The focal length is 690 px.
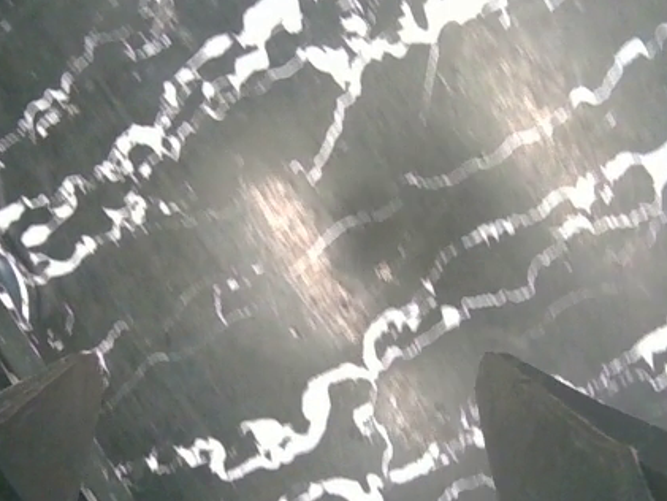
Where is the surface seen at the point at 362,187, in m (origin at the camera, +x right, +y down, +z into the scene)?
(0.011, -0.025, 0.284)

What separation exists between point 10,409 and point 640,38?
0.245 meters

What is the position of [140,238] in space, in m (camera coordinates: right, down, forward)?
(-0.087, -0.005, 0.303)

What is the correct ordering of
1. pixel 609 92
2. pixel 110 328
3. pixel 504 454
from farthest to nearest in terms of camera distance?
pixel 110 328 > pixel 609 92 > pixel 504 454

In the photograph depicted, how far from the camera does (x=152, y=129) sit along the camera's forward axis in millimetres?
294

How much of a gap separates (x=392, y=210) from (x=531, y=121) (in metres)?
0.063

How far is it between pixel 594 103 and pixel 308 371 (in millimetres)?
157

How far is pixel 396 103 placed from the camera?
27.6 centimetres

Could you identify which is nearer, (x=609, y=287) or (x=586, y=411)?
(x=586, y=411)

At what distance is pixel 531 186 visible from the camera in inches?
10.74

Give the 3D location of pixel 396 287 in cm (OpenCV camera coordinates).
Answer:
(2.6, 1.6, 28.7)

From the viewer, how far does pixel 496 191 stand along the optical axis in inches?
10.84

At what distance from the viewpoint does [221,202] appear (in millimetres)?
294

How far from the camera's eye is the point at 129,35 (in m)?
0.290

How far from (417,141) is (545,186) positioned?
52mm

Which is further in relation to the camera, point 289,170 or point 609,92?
point 289,170

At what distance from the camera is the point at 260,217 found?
0.292 meters

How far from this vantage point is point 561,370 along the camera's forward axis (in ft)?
0.923

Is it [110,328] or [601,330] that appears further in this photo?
[110,328]

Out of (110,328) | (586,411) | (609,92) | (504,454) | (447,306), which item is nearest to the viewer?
(586,411)

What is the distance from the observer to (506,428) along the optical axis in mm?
136

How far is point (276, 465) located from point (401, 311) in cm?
9.3

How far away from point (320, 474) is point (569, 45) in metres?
0.205
